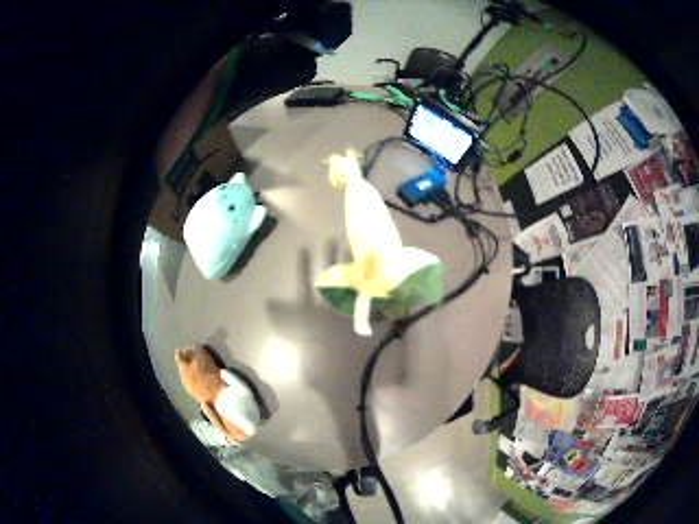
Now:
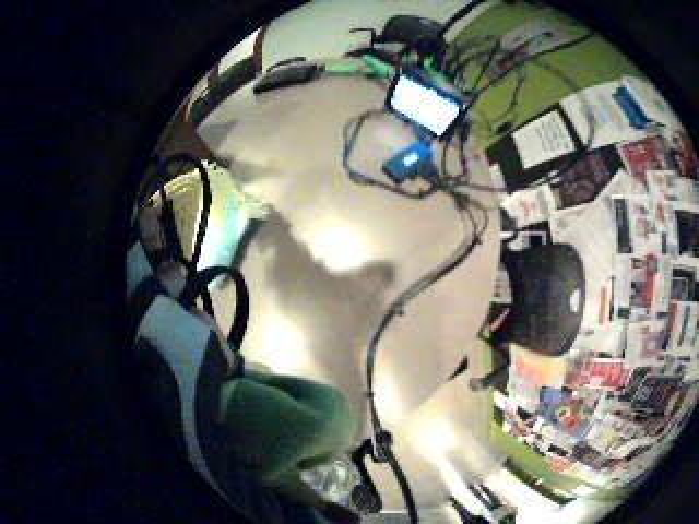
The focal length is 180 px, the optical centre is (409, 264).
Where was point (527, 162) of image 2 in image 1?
[539, 197]
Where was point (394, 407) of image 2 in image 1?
[389, 438]
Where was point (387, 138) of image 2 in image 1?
[404, 164]
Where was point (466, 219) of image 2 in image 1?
[476, 247]
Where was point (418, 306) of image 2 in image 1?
[420, 332]
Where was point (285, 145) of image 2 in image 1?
[307, 160]
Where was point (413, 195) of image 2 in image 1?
[425, 219]
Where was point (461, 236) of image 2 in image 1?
[470, 264]
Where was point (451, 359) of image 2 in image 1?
[453, 394]
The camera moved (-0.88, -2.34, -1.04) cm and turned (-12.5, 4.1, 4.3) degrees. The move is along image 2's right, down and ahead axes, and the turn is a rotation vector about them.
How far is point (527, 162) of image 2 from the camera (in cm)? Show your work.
Same point in image 1: (539, 197)
Lens distortion: too large to triangulate
Depth ≈ 65.4 cm
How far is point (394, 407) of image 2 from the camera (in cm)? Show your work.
Same point in image 1: (389, 438)
Lens distortion: too large to triangulate
Depth ≈ 25.4 cm
